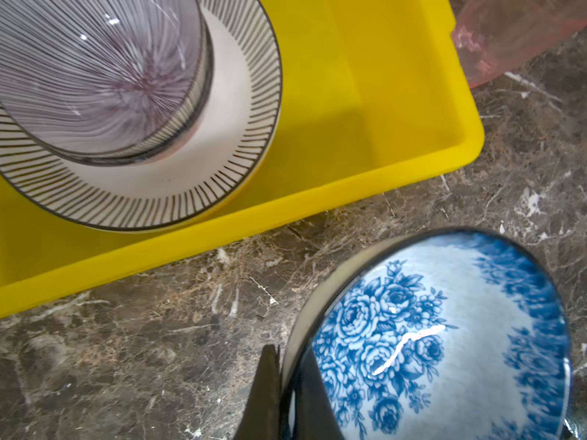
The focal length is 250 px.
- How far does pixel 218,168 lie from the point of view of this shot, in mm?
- Close to 186 millimetres.
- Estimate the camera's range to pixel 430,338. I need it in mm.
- Around 131 millimetres.
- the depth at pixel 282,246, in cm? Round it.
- It's roughly 23 centimetres from the lens.
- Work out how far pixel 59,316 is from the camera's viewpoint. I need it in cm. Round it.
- Depth: 20 centimetres.
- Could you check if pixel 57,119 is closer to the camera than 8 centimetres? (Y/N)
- N.
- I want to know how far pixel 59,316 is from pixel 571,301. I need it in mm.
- Approximately 486 millimetres.
